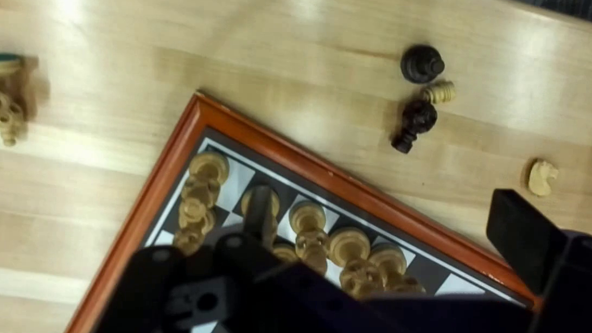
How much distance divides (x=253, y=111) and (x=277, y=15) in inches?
2.97

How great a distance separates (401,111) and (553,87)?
0.434 ft

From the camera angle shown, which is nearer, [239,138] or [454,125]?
[239,138]

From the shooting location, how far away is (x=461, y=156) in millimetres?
339

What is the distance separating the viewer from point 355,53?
309 mm

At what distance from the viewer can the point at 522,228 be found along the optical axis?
0.134 m

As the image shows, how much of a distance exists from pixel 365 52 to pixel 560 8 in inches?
53.45

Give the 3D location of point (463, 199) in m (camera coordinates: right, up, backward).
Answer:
(0.149, -0.030, -0.352)

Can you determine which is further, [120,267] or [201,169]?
[120,267]

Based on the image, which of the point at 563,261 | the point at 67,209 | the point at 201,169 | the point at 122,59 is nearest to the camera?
the point at 563,261

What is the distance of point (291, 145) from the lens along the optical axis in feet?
1.027

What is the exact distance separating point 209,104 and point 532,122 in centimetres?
27.0

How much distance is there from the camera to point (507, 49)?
316 millimetres

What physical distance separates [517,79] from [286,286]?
315mm

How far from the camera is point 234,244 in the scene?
0.113 meters

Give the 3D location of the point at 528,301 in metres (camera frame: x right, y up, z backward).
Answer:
(0.216, -0.126, -0.366)

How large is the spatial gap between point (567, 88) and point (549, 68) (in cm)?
2.5

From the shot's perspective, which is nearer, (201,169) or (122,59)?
(201,169)

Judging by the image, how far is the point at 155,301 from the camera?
9.1 centimetres

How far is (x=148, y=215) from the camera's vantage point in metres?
0.318

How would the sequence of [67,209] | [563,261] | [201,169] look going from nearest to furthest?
[563,261], [201,169], [67,209]

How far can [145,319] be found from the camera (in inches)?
3.37

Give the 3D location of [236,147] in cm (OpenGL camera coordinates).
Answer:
(-4.5, 1.5, -30.5)
